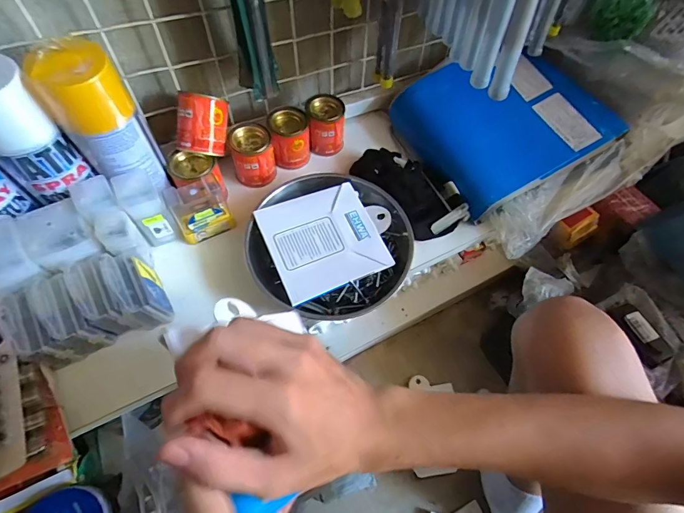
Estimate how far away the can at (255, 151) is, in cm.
51.3
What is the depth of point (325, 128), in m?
0.530
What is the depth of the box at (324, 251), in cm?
46.8
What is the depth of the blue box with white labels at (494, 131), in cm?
57.8
